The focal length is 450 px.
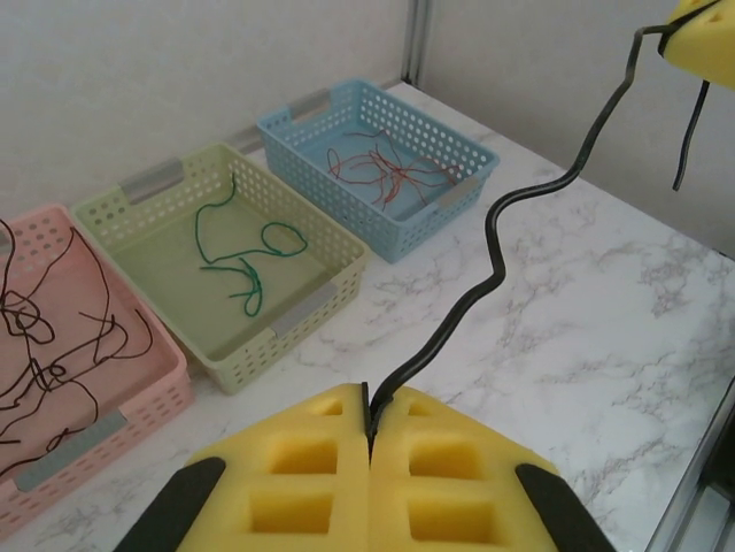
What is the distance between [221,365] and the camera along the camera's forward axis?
39.3cm

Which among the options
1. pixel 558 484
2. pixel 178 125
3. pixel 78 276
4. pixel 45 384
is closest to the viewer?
pixel 558 484

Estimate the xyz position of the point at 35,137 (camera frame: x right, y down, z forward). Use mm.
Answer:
(-388, -161, 520)

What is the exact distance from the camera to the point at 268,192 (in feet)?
1.915

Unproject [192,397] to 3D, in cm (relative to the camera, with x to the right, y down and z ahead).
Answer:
(-17.3, 12.2, 44.6)

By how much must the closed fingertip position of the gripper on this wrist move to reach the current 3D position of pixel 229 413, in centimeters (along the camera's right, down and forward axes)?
(-13.9, 11.0, 35.6)

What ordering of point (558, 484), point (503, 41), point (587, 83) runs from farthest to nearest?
1. point (503, 41)
2. point (587, 83)
3. point (558, 484)

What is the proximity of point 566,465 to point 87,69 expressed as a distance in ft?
2.223

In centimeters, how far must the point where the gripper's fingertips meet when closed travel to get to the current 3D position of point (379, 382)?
39.7

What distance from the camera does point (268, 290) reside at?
54.6cm

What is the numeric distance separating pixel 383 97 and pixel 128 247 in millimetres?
437

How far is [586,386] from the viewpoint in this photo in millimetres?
492

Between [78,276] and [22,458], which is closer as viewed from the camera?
[22,458]

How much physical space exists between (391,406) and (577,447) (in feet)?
1.468

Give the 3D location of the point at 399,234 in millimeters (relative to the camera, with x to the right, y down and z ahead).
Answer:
(40, -49, 533)

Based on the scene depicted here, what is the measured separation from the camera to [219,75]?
64.2cm

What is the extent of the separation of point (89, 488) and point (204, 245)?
0.299 metres

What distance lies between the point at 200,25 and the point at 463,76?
0.507 metres

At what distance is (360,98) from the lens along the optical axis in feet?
2.437

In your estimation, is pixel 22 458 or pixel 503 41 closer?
pixel 22 458

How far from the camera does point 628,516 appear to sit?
41.0cm

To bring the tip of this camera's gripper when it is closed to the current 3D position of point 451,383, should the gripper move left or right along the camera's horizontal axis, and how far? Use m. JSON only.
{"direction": "right", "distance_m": 0.093}

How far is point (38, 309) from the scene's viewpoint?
0.507 metres

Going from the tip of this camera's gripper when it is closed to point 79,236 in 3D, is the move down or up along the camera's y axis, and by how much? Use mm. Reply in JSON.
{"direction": "up", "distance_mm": 75}

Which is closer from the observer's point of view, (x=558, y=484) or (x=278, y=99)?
(x=558, y=484)

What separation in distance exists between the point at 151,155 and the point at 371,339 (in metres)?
0.420

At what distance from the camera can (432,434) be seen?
0.238 ft
